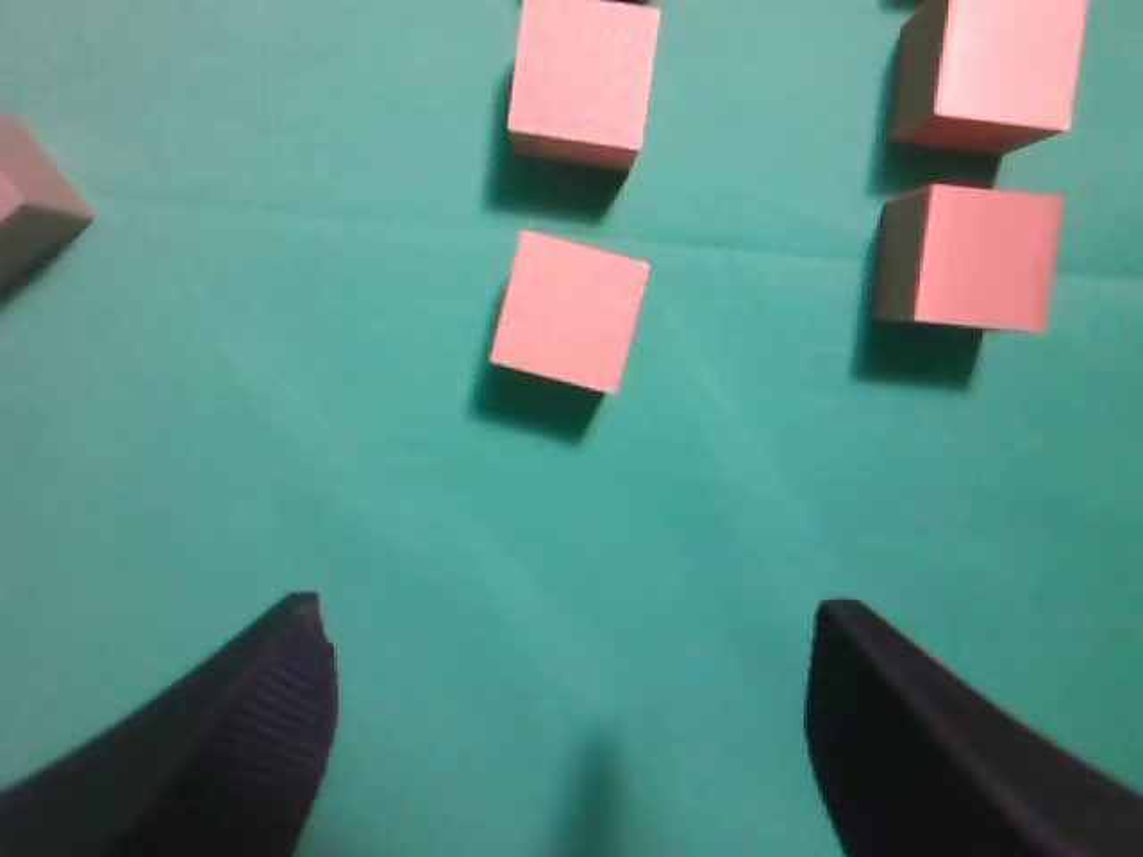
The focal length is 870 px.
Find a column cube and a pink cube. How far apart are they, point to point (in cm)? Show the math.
Column cube: at (45, 213), depth ≈ 20.1 cm
Pink cube: at (568, 313), depth ≈ 19.5 cm
Difference in the image plane ≈ 12.1 cm
Depth difference = 20.1 - 19.5 = 0.6 cm
Straight-line distance = √(difference in the image plane² + depth difference²) = √(12.1² + 0.6²) = 12.1 cm
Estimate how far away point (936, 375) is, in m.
0.23
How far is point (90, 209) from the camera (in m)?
0.22
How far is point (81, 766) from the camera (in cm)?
7.6
